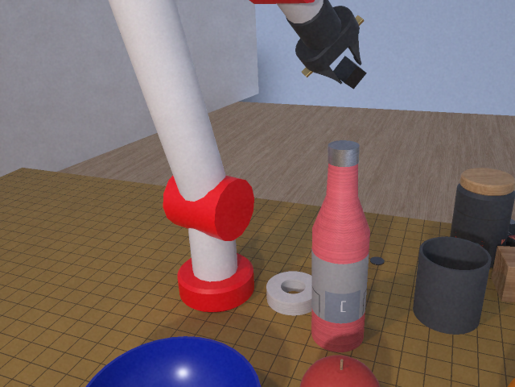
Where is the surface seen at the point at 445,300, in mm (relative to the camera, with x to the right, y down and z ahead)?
(210, 119, 526)

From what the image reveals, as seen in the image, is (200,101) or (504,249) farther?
(504,249)

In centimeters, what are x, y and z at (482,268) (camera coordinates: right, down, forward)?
(24.4, 8.2, 50.9)

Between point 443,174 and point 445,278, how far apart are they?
9.554ft

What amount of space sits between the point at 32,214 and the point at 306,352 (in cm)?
61.4

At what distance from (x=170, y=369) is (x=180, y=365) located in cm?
1.1

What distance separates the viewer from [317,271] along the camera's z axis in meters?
0.496

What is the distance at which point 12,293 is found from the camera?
65.2cm

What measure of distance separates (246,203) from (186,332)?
0.171 metres

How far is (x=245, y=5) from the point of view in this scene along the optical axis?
525.6cm

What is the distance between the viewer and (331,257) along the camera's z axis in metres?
0.475

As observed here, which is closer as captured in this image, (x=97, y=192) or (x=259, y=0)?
(x=259, y=0)

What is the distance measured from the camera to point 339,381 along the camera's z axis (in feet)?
1.305

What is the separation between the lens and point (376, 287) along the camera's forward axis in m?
0.629

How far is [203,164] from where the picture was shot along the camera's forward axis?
51.9cm

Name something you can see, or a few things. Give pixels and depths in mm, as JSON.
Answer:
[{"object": "jar", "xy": [484, 208], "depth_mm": 615}, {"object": "bottle", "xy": [339, 255], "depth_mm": 472}]

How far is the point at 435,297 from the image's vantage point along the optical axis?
1.746 ft

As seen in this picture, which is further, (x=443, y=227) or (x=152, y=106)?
(x=443, y=227)
